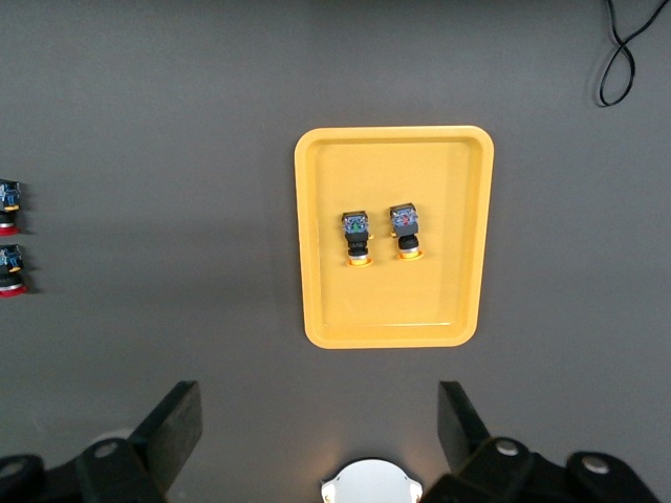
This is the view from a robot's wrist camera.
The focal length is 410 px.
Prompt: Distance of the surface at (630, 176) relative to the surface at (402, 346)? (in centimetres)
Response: About 41 centimeters

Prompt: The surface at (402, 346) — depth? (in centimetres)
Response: About 64 centimeters

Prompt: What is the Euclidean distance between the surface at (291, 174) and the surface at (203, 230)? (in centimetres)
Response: About 16 centimeters

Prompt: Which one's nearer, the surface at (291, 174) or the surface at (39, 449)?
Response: The surface at (291, 174)

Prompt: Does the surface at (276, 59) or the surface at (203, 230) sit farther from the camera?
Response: The surface at (203, 230)

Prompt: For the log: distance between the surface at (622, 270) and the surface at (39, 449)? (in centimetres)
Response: About 106 centimeters

